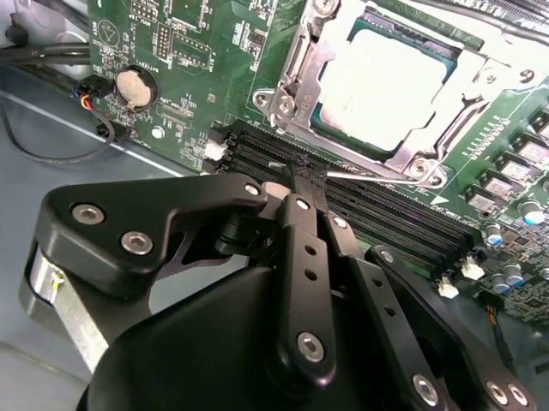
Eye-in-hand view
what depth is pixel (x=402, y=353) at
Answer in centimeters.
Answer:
approximately 7.2 cm
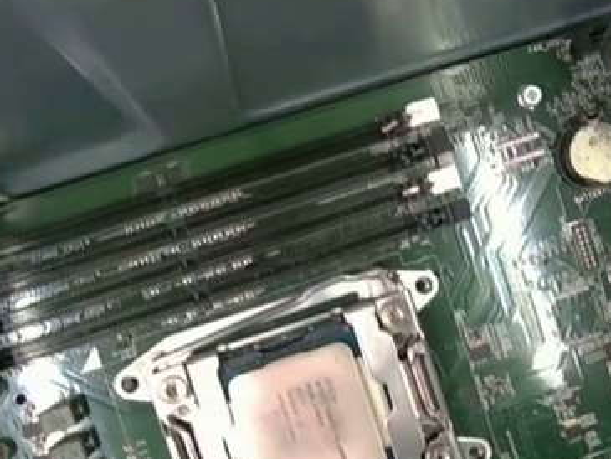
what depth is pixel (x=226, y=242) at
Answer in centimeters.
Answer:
approximately 20.1 cm
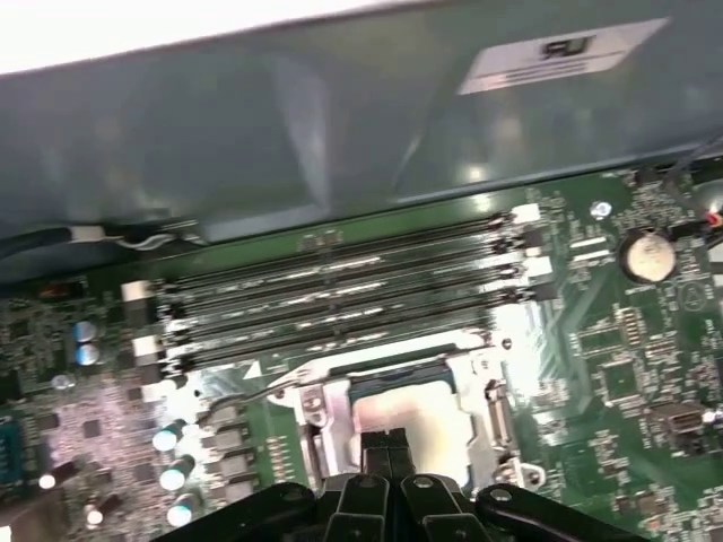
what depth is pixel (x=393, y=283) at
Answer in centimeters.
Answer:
approximately 18.1 cm
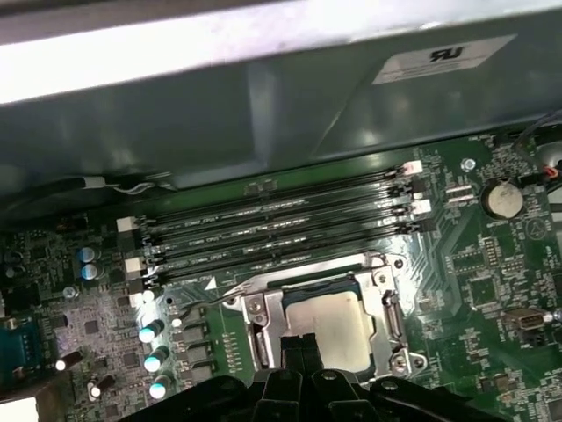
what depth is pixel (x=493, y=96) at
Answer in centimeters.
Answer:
approximately 12.8 cm
